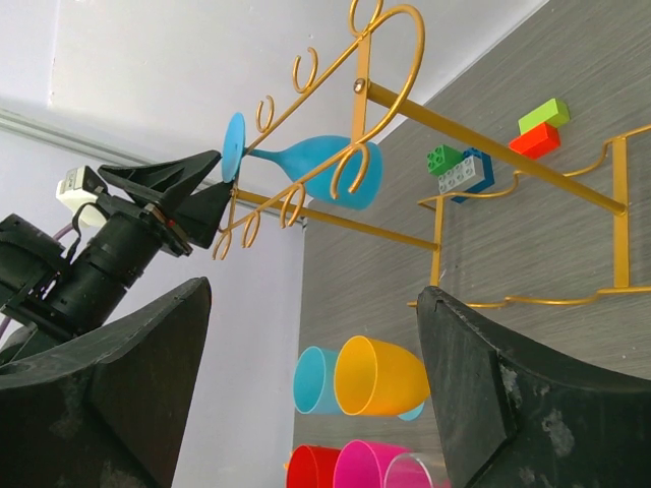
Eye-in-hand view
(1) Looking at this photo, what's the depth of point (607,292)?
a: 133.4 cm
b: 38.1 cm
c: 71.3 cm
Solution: b: 38.1 cm
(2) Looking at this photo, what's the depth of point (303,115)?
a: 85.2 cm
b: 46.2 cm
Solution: a: 85.2 cm
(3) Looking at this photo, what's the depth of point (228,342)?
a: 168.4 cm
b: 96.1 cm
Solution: b: 96.1 cm
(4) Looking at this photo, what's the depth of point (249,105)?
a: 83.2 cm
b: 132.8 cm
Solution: a: 83.2 cm
